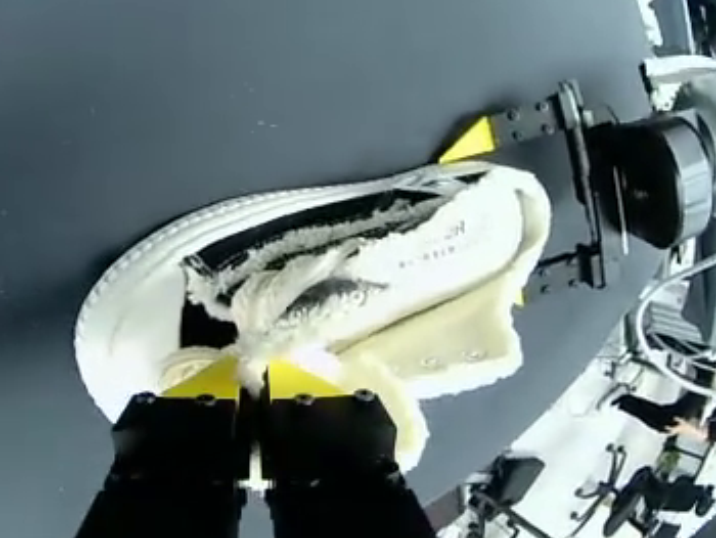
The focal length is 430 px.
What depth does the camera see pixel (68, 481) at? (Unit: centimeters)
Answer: about 18 centimeters
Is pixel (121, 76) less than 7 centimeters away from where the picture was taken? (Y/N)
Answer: N
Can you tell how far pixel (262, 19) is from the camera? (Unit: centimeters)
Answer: about 19 centimeters
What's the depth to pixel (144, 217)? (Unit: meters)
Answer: about 0.18 meters
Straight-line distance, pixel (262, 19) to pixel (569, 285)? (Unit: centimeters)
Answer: about 25 centimeters
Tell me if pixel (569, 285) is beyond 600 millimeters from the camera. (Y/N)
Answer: N
